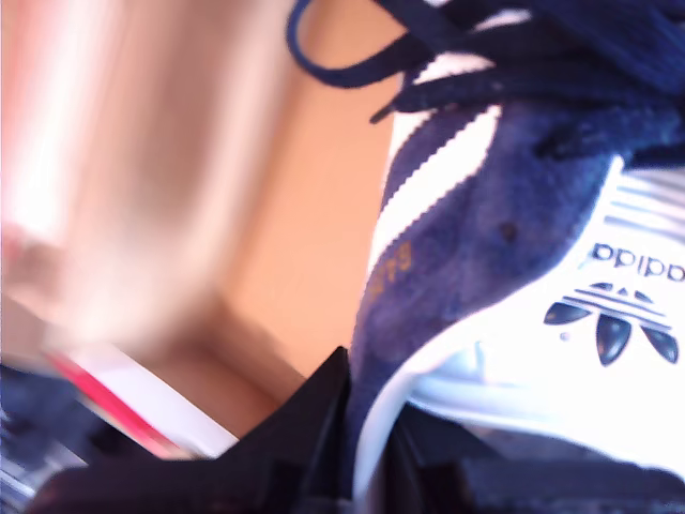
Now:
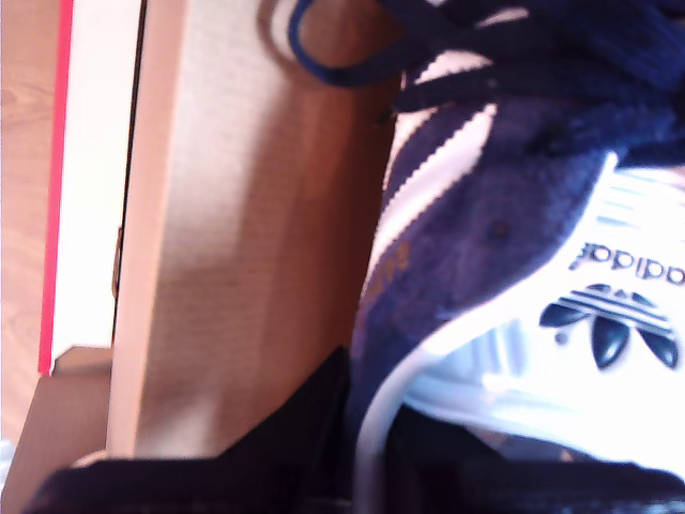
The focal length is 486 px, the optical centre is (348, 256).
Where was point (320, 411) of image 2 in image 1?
on the gripper
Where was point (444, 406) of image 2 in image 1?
moved
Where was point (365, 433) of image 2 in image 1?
moved
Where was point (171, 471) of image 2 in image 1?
on the gripper
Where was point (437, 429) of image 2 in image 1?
on the gripper
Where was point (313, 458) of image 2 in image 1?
on the gripper
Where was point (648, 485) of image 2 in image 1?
on the gripper
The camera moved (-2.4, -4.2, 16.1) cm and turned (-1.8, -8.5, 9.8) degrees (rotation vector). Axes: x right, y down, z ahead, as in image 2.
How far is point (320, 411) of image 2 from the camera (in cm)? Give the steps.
Same point in image 1: it moves with the camera, so can't triangulate
Estimated depth ≈ 9.4 cm
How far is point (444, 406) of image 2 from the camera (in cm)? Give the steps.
Same point in image 1: it moved, so can't triangulate
Estimated depth ≈ 8.8 cm
